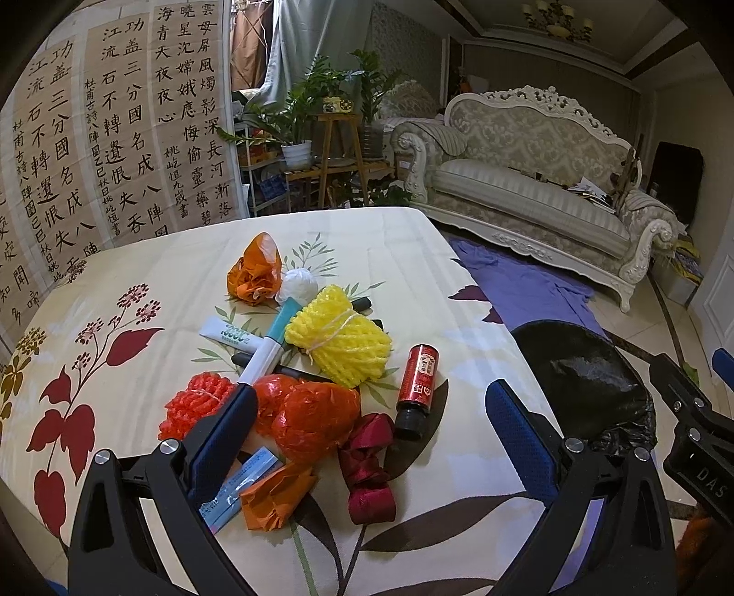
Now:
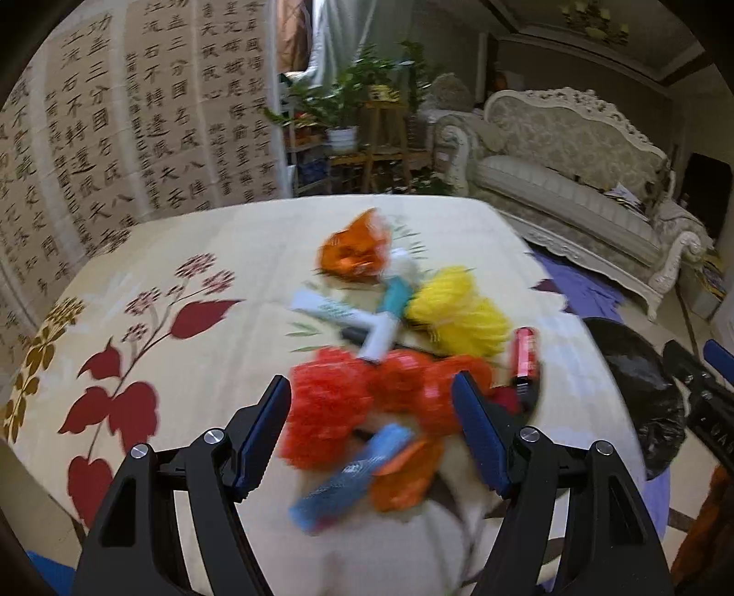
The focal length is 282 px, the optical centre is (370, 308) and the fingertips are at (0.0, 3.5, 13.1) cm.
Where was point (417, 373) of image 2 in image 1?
[278, 400]
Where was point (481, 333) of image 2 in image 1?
[352, 356]
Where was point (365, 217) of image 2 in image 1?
[258, 242]
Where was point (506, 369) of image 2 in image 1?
[399, 391]
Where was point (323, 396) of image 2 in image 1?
[184, 419]
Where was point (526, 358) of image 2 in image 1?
[414, 380]
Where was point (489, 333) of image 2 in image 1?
[361, 355]
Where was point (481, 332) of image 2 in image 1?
[352, 354]
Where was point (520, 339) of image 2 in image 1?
[413, 358]
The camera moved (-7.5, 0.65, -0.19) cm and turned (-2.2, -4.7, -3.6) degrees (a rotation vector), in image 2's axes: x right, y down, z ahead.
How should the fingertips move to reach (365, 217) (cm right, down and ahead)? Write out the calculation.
In image 1: (258, 242)
Lens distortion: too large to triangulate
Estimated depth ≈ 24.5 cm
Right of the camera ≈ -0.5 cm
Down from the camera ≈ -8.2 cm
Offset = (right, down, depth) − fingertips = (-0.5, -8.2, 24.5) − (0.0, 3.5, 13.1) = (-0.5, -11.7, 11.4) cm
Between the fingers? no
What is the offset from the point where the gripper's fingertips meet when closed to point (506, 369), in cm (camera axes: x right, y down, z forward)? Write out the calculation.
In image 1: (399, 391)
Lens distortion: too large to triangulate
Estimated depth ≈ 20.9 cm
Right of the camera ≈ 11.2 cm
Down from the camera ≈ 5.0 cm
Offset = (right, down, depth) − fingertips = (11.2, 5.0, 20.9) − (0.0, 3.5, 13.1) = (11.2, 1.5, 7.8) cm
Between the fingers? no
